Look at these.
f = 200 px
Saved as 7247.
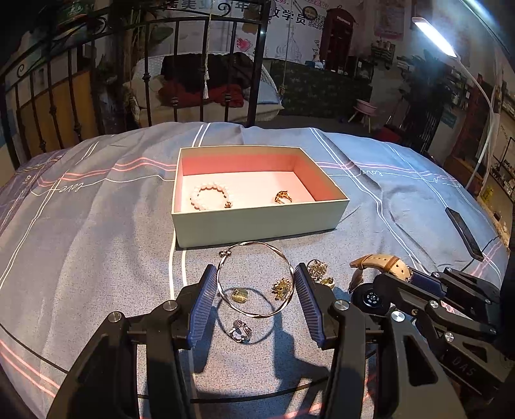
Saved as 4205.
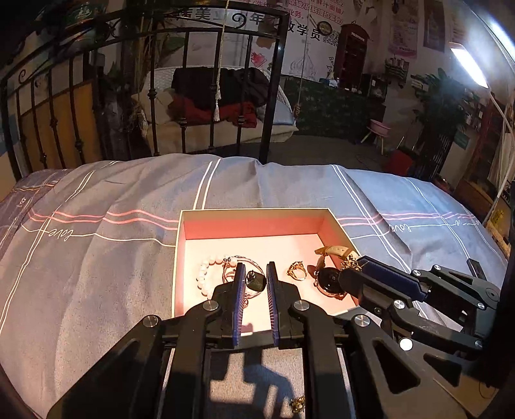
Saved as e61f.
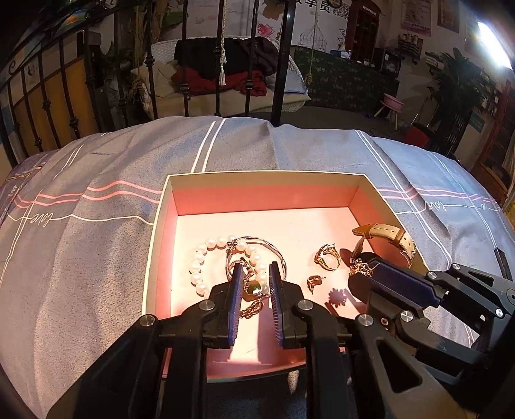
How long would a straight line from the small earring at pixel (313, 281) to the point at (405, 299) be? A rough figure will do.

roughly 8 cm

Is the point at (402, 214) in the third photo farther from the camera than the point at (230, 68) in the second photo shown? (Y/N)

N

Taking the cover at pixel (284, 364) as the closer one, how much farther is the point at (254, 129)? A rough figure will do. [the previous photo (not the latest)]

roughly 107 cm

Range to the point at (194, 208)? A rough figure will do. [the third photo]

roughly 18 cm

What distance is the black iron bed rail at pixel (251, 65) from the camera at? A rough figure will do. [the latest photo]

roughly 53 cm

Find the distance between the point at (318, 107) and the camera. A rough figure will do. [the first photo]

roughly 232 cm

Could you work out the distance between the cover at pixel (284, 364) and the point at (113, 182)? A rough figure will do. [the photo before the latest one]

roughly 40 cm

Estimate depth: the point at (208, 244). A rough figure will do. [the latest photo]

roughly 17 cm

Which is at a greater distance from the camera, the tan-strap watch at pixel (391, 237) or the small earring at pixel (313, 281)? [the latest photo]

the small earring

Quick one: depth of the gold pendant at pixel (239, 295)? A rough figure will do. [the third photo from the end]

roughly 16 cm

